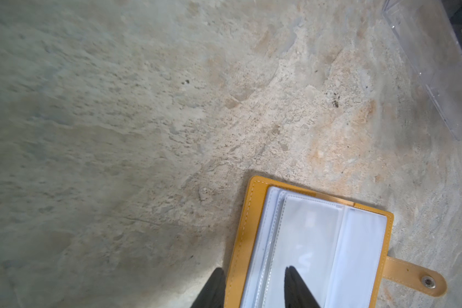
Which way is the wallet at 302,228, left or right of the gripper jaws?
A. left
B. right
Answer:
B
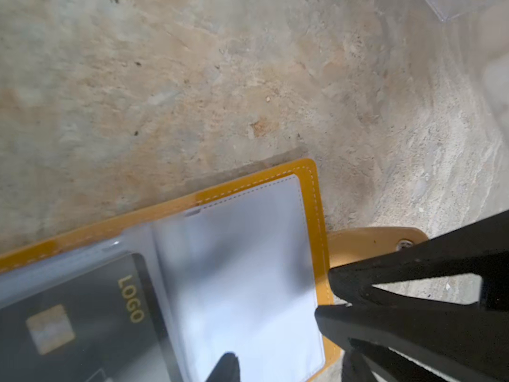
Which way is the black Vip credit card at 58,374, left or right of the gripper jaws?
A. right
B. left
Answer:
B
